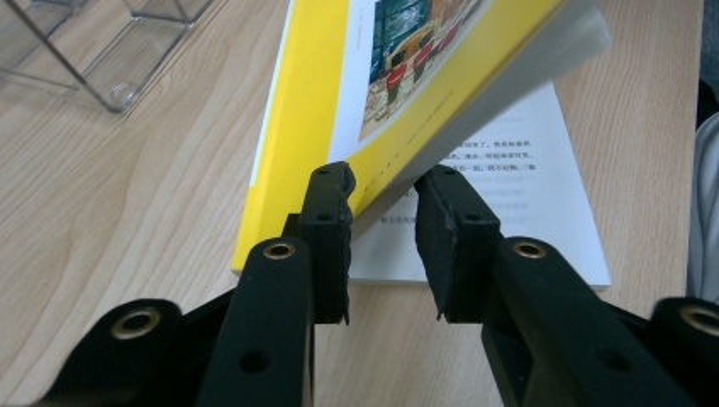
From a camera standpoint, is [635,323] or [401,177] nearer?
[635,323]

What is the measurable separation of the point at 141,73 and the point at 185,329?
21.5 cm

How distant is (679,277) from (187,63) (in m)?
0.28

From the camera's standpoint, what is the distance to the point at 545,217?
6.35 inches

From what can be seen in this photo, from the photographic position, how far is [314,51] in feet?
0.72

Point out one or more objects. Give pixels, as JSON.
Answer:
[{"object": "book", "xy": [407, 109]}]

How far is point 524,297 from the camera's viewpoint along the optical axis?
0.06 m

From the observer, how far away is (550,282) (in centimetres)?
6.5

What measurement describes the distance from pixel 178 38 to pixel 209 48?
0.069 feet

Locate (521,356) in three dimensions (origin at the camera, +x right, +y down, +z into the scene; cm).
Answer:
(3.0, 2.8, 6.7)

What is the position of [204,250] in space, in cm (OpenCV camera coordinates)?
(-7.0, 2.1, 16.6)

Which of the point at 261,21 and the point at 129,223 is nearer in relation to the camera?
the point at 129,223

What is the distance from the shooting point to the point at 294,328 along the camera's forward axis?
0.06 metres

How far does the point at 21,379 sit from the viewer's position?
0.477 ft

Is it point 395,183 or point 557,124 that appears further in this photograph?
point 557,124

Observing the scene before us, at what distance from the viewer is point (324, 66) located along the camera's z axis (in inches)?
8.36

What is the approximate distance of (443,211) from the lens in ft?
0.28

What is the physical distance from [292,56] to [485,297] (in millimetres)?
188
